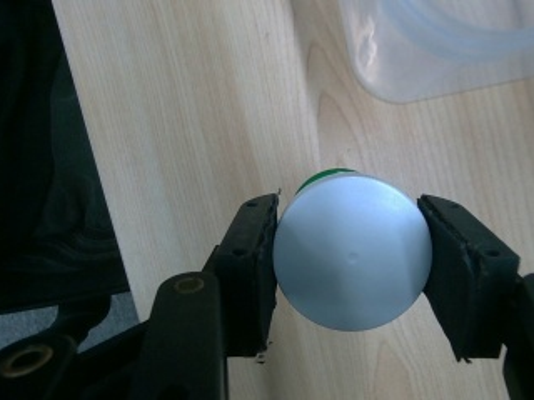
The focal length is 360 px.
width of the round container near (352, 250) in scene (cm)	3.8
